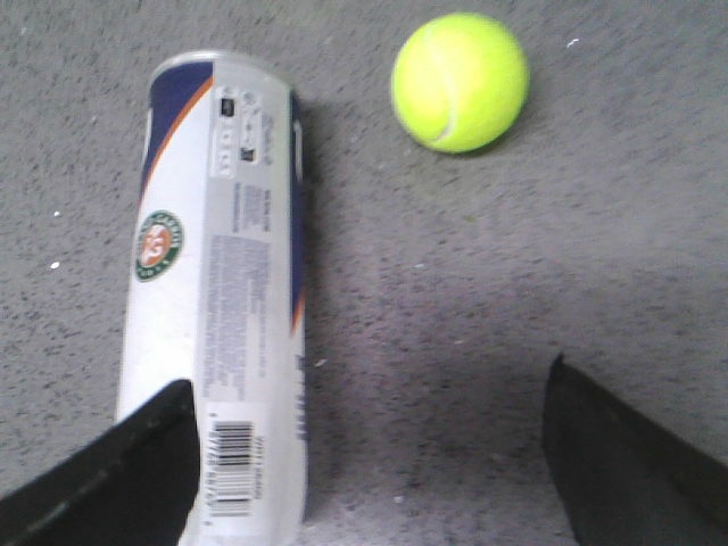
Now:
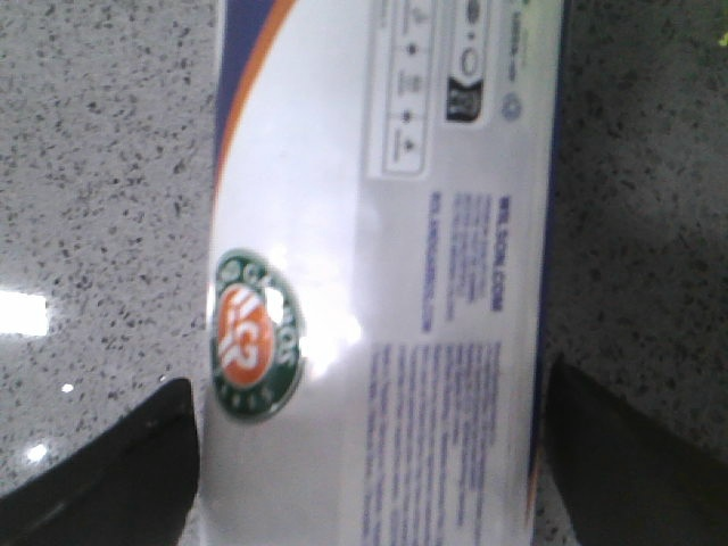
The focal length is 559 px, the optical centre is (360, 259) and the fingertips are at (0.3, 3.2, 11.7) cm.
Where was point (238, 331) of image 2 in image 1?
[152, 243]
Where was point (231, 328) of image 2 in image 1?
[148, 244]
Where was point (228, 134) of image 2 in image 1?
[152, 166]
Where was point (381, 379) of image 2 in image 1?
[216, 248]
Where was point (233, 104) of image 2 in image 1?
[155, 154]
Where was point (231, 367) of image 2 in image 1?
[147, 258]
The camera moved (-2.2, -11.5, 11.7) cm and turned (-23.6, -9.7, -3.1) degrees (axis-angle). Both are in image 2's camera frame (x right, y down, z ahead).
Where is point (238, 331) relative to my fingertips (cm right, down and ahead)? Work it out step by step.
Same point in image 1: (152, 243)
Lens distortion: small
Corrected for the turn = (152, 243) rotated by (23.6, 9.7, 3.1) degrees = (247, -8)
Parallax in y = -8 − 331 = -339 px
Pixels from centre = -8 − 259 = -267 px
Depth = (focal length × move down − pixels from centre × move ahead) ÷ parallax = (559 × (-11.5) − (-267) × 11.7) ÷ (-339) = (-6428.5 − (-3123.9)) ÷ (-339) = -3304.6 ÷ (-339) = 9.7 cm
Right of the camera = (x − centre x) × depth ÷ focal length = (238 − 360) × 9.7 ÷ 559 = -2.1 cm
Down from the camera = (y − centre y) × depth ÷ focal length = (331 − 259) × 9.7 ÷ 559 = 1.2 cm
Offset = (right, down, depth) − fingertips = (-2.1, 1.2, 9.7) − (0.3, 3.2, 11.7) = (-2.4, -2.0, -2.0) cm
Between the fingers? no
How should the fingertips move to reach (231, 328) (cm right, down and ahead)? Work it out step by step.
Same point in image 1: (148, 244)
Lens distortion: small
Corrected for the turn = (148, 244) rotated by (23.6, 9.7, 3.1) degrees = (243, -7)
Parallax in y = -7 − 328 = -335 px
Pixels from centre = -7 − 259 = -266 px
Depth = (focal length × move down − pixels from centre × move ahead) ÷ parallax = (559 × (-11.5) − (-266) × 11.7) ÷ (-335) = (-6428.5 − (-3112.2)) ÷ (-335) = -3316.3 ÷ (-335) = 9.9 cm
Right of the camera = (x − centre x) × depth ÷ focal length = (231 − 360) × 9.9 ÷ 559 = -2.3 cm
Down from the camera = (y − centre y) × depth ÷ focal length = (328 − 259) × 9.9 ÷ 559 = 1.2 cm
Offset = (right, down, depth) − fingertips = (-2.3, 1.2, 9.9) − (0.3, 3.2, 11.7) = (-2.6, -2.0, -1.8) cm
Between the fingers? no
